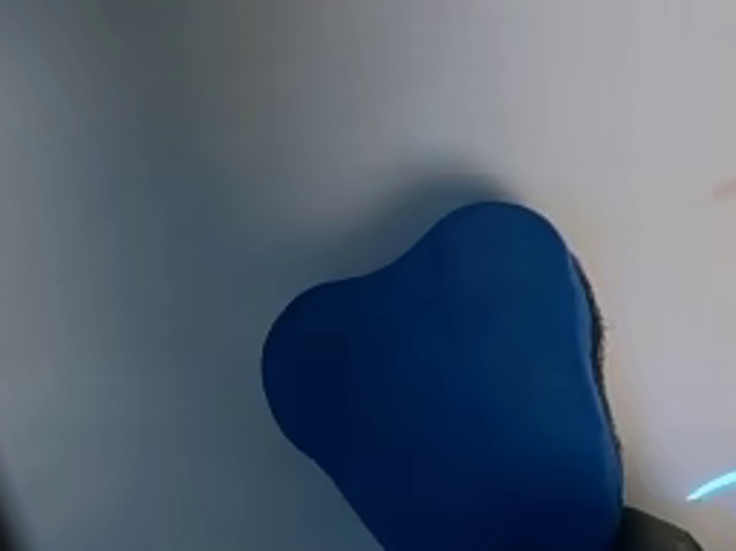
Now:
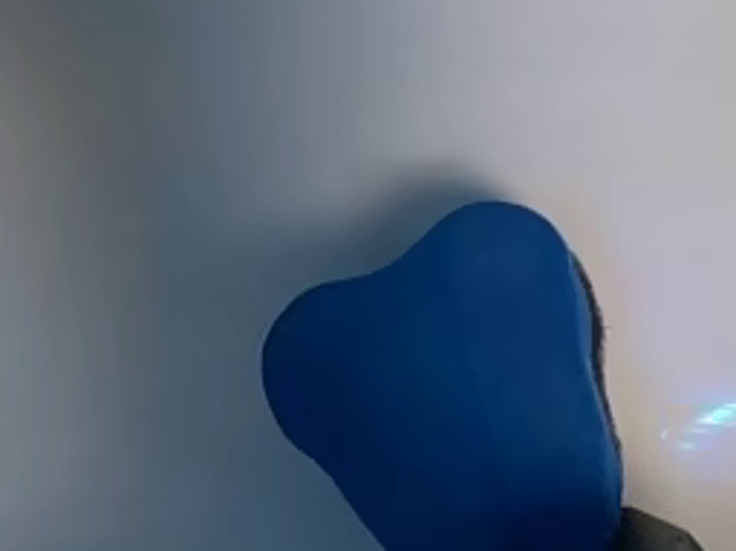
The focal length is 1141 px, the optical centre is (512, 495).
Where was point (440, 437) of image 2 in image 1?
moved
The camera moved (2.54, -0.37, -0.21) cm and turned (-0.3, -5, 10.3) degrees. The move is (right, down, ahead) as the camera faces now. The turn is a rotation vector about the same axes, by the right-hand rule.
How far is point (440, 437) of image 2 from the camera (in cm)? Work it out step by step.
Same point in image 1: it moved, so can't triangulate
Depth by eye ≈ 11.8 cm
